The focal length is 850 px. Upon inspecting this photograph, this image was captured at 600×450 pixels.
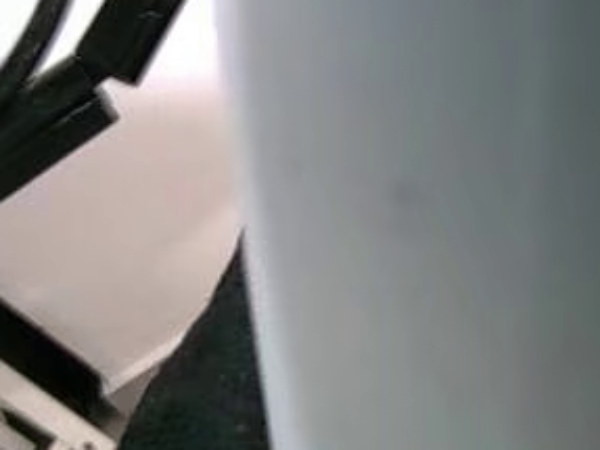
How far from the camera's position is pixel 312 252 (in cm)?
6.1

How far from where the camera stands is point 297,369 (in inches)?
2.62

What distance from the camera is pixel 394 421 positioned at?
62 mm

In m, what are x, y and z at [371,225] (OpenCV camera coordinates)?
(0.005, 0.000, 0.056)

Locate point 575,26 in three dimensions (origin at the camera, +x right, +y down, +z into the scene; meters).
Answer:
(0.015, -0.011, 0.045)

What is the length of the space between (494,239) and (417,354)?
0.011m

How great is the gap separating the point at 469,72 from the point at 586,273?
0.047 ft

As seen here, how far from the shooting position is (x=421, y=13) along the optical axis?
1.91 inches

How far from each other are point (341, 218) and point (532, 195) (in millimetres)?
14

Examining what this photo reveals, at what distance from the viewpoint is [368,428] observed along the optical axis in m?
0.063

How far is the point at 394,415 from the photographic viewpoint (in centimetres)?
6.2

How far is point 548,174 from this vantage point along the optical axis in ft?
0.160

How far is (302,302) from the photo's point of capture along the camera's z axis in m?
0.063

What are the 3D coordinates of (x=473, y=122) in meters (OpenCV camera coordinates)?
(0.010, -0.006, 0.049)

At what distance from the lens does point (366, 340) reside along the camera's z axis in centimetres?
6.0
